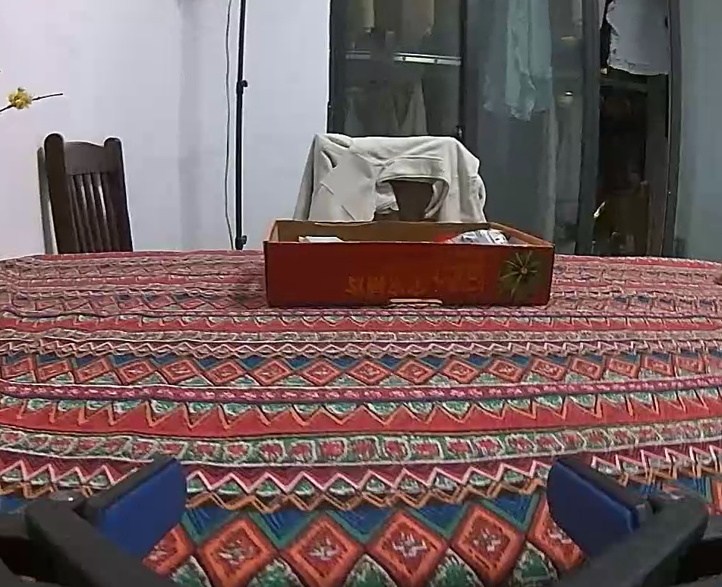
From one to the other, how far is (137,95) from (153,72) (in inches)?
7.61

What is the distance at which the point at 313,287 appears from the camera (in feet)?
1.95

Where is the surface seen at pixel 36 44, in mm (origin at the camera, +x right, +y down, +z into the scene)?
(-627, -490, 893)

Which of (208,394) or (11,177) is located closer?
(208,394)

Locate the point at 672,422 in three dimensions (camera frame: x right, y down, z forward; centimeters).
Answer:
(20.8, 8.4, 33.0)

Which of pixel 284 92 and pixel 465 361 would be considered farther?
pixel 284 92

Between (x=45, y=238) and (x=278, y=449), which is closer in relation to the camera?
(x=278, y=449)

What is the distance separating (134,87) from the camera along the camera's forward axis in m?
1.53

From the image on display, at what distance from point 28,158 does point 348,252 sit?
0.73 metres

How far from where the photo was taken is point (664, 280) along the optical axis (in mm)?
797

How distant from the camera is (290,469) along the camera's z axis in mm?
283

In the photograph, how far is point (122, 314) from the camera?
0.55 metres

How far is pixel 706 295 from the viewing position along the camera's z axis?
0.71 m

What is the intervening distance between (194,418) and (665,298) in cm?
61.6

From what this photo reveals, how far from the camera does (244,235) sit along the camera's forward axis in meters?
2.12

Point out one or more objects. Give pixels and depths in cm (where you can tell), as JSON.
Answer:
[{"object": "shallow red cardboard box", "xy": [408, 272], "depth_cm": 60.2}, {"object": "patterned tablecloth", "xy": [297, 379], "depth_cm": 40.4}, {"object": "floor lamp", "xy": [242, 67]}]

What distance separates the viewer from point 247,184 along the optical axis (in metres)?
2.14

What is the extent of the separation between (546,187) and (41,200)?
7.789ft
